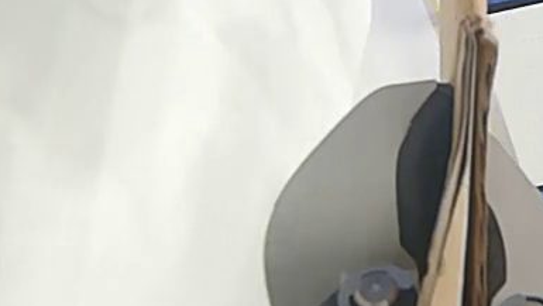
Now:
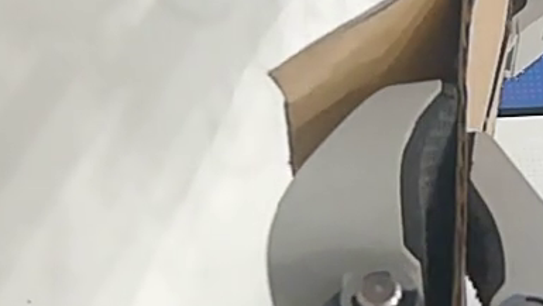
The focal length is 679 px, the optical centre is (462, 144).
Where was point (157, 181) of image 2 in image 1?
[24, 130]
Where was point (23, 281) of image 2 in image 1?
out of view
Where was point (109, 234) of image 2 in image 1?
out of view
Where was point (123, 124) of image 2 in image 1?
out of view
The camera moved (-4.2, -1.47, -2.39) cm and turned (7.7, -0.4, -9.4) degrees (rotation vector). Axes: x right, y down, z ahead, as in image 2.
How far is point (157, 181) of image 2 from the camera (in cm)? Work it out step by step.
Match in image 1: (24, 130)
Lens distortion: too large to triangulate
Estimated depth ≈ 29.7 cm
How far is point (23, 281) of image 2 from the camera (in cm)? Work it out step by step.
Match in image 1: out of view, so can't triangulate
Estimated depth ≈ 22.3 cm
